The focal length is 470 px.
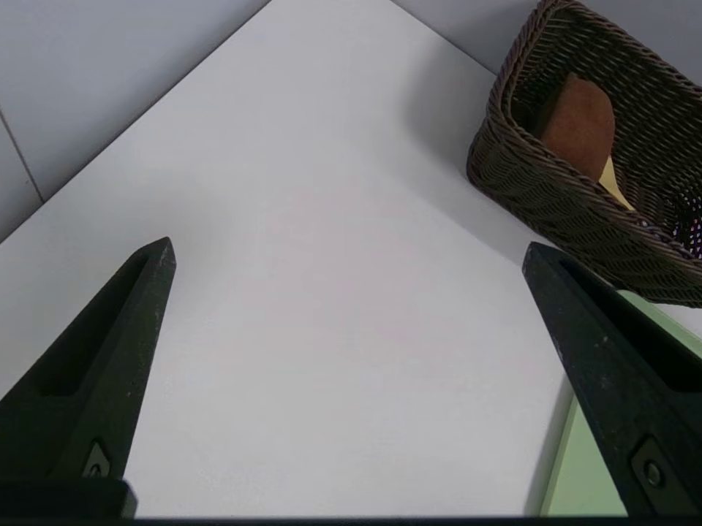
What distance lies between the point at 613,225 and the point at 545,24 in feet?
0.61

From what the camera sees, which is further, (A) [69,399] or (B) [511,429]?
(B) [511,429]

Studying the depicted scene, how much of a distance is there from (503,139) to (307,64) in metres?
0.20

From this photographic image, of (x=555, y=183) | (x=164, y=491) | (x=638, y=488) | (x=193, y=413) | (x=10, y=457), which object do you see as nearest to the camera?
(x=10, y=457)

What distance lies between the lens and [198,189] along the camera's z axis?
14.24 inches

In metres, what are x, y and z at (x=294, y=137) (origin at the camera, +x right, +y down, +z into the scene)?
(-0.050, -0.110, 0.414)

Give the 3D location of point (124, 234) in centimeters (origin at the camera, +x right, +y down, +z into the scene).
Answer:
(-16.3, -2.0, 32.7)

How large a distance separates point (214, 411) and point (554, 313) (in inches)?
9.98

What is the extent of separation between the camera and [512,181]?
1.382ft

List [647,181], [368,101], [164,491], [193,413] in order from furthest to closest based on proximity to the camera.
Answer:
[647,181] → [368,101] → [193,413] → [164,491]

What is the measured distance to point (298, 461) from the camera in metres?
0.31

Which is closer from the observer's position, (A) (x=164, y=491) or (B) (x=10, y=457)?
(B) (x=10, y=457)

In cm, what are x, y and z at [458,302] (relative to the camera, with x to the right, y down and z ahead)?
(9.0, 3.4, 40.9)

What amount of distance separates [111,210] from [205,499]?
8.25 inches

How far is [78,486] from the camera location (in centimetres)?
5.7

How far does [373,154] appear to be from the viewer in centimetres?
43.8

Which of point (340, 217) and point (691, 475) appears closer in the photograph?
point (691, 475)

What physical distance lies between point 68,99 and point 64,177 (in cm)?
7.4

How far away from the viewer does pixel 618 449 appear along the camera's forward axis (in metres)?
0.09

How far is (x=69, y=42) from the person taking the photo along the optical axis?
0.27 metres

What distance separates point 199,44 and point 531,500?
469mm

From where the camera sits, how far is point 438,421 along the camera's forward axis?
0.36m

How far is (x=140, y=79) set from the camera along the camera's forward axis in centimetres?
36.4
